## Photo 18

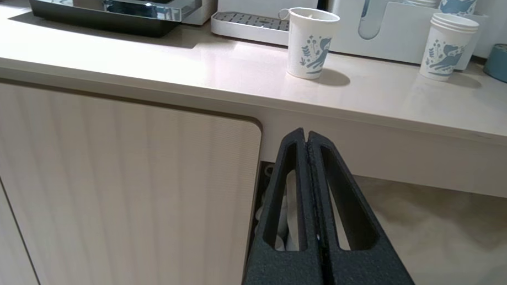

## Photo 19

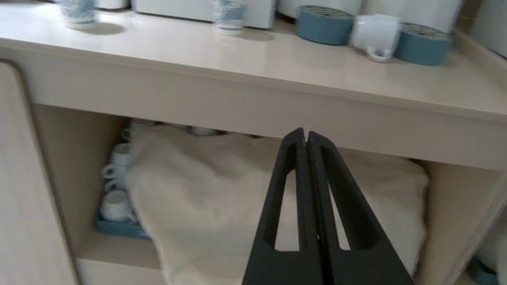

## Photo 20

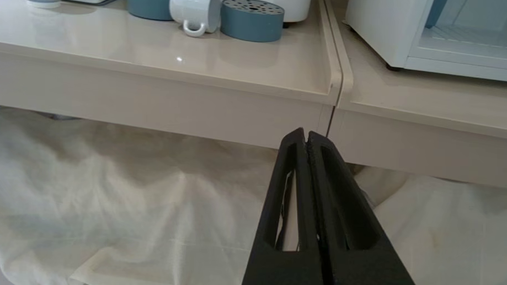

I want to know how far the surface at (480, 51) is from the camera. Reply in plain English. Maybe 60.7 cm.
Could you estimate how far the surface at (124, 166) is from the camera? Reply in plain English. Depth: 76.9 cm.
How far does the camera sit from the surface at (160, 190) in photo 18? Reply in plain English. Estimated at 56.4 cm.
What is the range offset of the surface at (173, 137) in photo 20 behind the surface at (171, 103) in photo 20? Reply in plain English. 32.1 cm more distance.
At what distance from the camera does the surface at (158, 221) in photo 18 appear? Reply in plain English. I'd say 60.2 cm.
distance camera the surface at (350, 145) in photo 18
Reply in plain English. Maybe 49.8 cm.
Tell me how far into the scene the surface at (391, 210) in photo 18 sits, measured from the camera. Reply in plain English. 75.9 cm from the camera.
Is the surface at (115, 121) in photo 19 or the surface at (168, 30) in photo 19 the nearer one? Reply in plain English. The closer one is the surface at (168, 30) in photo 19.
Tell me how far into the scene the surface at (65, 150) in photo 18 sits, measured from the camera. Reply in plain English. The surface at (65, 150) in photo 18 sits about 54.5 cm away.
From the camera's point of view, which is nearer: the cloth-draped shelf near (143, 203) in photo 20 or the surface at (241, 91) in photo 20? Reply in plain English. The surface at (241, 91) in photo 20 is closer.
